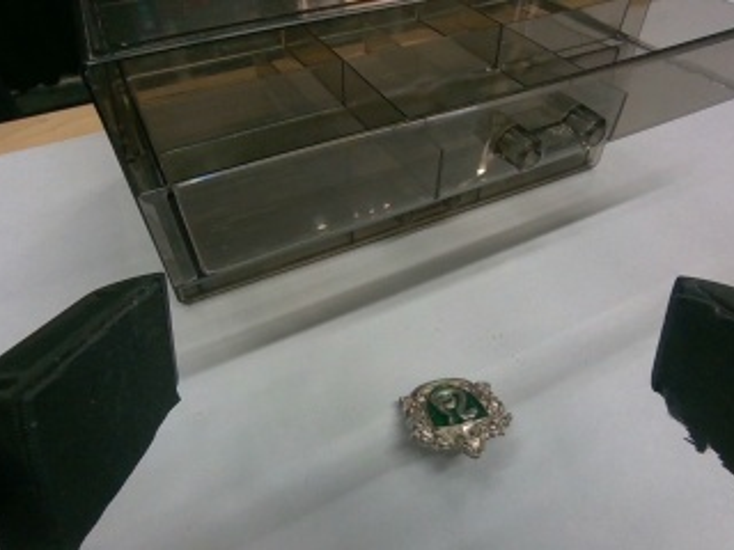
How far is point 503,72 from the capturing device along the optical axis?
21.0 centimetres

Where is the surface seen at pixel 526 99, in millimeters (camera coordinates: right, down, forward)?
(45, -50, 141)

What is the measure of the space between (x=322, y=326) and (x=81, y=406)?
0.480 ft

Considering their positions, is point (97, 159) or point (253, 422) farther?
point (97, 159)

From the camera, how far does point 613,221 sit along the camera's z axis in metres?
0.253

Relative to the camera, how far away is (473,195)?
0.256m

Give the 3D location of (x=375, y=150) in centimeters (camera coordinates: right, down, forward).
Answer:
(0.2, -3.2, 12.8)

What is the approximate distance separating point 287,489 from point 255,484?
1.1 cm

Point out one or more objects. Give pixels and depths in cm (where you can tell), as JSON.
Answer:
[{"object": "brooch", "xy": [455, 418], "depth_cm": 16.5}, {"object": "smoked organiser box", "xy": [340, 127]}, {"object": "white table", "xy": [569, 250], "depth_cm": 23.8}]

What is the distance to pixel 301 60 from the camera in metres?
0.184

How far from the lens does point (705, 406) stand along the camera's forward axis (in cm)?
7.8

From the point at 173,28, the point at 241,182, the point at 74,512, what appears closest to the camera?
the point at 74,512

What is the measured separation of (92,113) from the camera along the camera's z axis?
1.279 feet

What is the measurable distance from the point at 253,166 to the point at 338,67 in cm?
8.5

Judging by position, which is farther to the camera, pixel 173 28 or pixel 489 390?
pixel 173 28

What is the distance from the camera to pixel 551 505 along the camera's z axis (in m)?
0.156

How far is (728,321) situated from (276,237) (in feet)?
0.327

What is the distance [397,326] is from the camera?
0.209m
